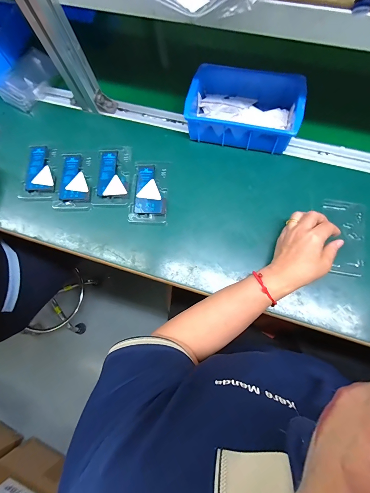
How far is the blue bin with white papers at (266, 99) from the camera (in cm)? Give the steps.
Endpoints: (185, 99), (303, 118)
True size ~ 23.0 cm
Size in the image = sqrt((303 - 185)**2 + (118 - 99)**2) = 120 px
Focal length ~ 250 px
Distance = focal length * true size / size in the image = 250 * 23.0 / 120 = 47.9 cm
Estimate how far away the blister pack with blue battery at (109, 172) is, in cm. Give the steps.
Endpoints: (113, 148), (110, 206)
True size ~ 11.2 cm
Size in the image = sqrt((113 - 110)**2 + (206 - 148)**2) = 58 px
Distance = focal length * true size / size in the image = 250 * 11.2 / 58 = 48.3 cm
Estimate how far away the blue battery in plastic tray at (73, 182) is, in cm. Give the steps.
Endpoints: (71, 155), (71, 209)
True size ~ 10.7 cm
Size in the image = 209 - 155 = 54 px
Distance = focal length * true size / size in the image = 250 * 10.7 / 54 = 49.5 cm
